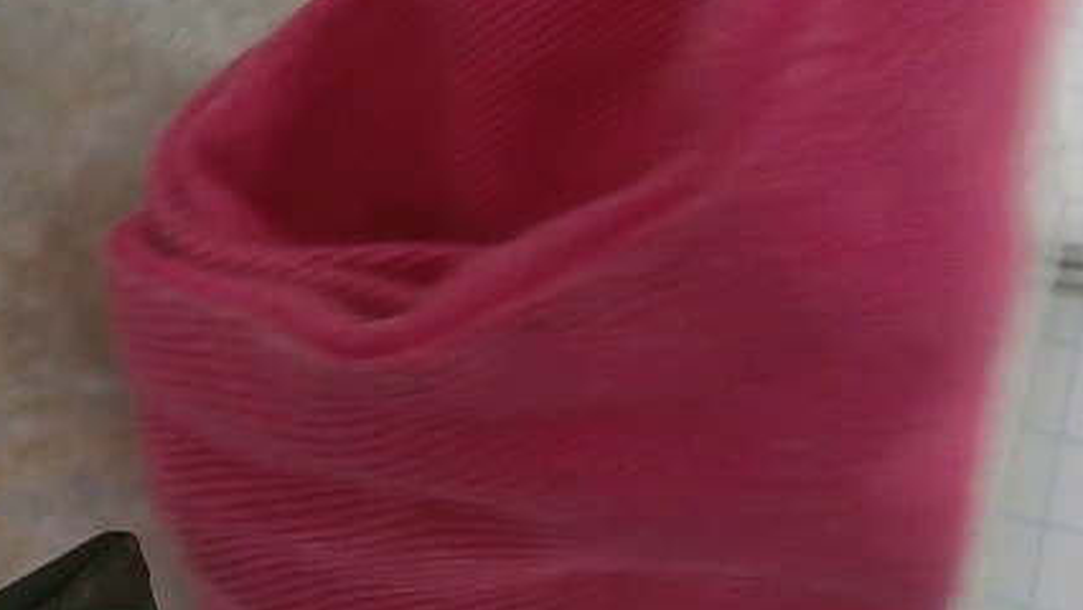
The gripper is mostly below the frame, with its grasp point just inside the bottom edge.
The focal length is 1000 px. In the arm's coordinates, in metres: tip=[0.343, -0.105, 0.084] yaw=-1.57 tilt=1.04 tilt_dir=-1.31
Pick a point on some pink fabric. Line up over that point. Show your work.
Pink fabric: pixel (563, 288)
Where the gripper would land: (631, 583)
Error right in the picture ≈ -0.014 m
Error up in the picture ≈ 0.034 m
Picture right, in the arm's axes = (cos(yaw), sin(yaw)) = (cos(-1.57), sin(-1.57)) = (0.001, -1.000)
Picture up, in the arm's axes = (-sin(yaw), cos(yaw)) = (1.000, 0.001)
Move = error right * picture right + error up * picture up = -0.014 * (0.001, -1.000) + 0.034 * (1.000, 0.001) = (0.034, 0.014) m
New position = tip + move = (0.343, -0.105) + (0.034, 0.014) = (0.377, -0.091) m
Distance to move = sqrt(0.034^2 + 0.014^2) = 0.037 m
Lined up before the move (within 0.02 m)? 0.037 >= 0.02, so no
